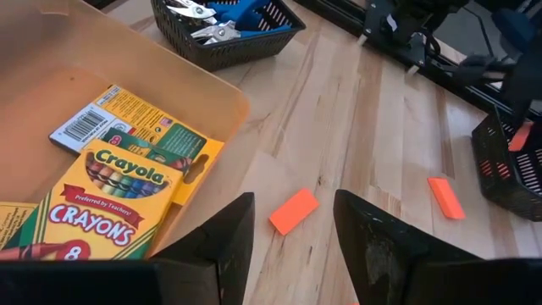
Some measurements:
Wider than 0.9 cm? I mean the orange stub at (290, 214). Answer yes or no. Yes.
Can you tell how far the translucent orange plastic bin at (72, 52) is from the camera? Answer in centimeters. 24.9 cm.
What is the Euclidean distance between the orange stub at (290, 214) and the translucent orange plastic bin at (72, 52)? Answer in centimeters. 24.9 cm.
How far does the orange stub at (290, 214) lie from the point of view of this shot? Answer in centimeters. 24.5 cm.
